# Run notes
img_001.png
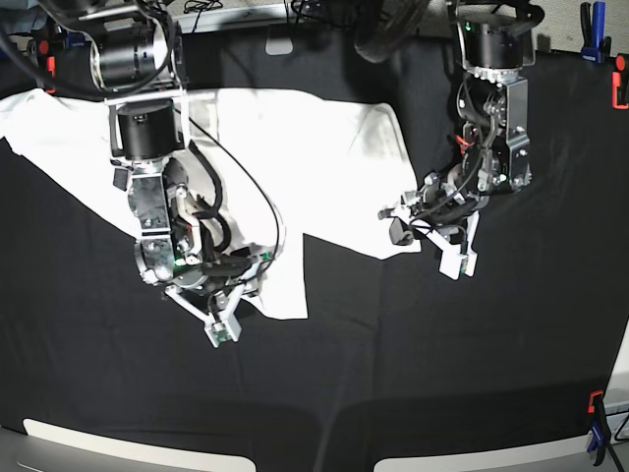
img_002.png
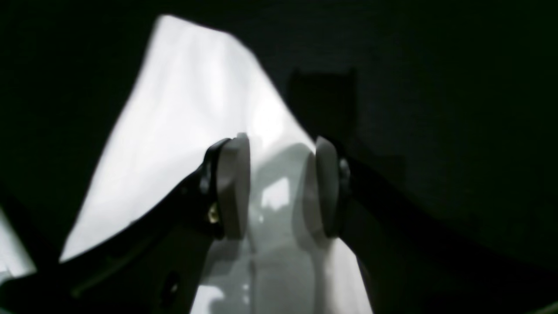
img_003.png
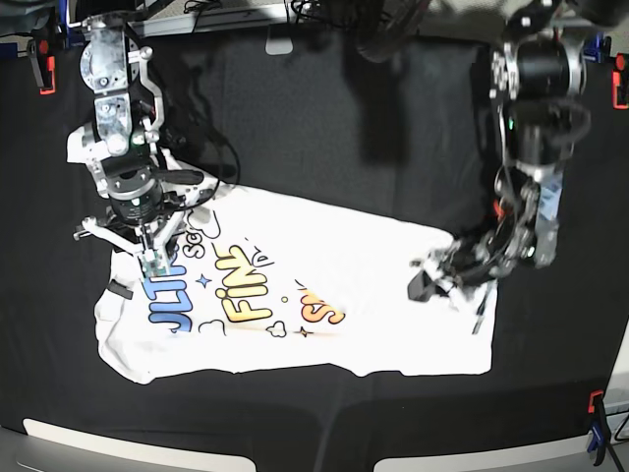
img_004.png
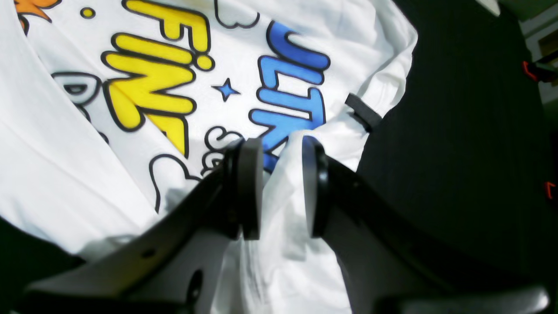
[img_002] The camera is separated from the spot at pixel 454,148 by 13.1 centimeters.
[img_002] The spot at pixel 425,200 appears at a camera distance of 12.9 centimeters.
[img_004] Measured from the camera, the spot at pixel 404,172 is 28.5 centimeters away.
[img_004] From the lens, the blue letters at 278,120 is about 22.7 centimeters away.
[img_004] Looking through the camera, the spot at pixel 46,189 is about 14.9 centimeters away.
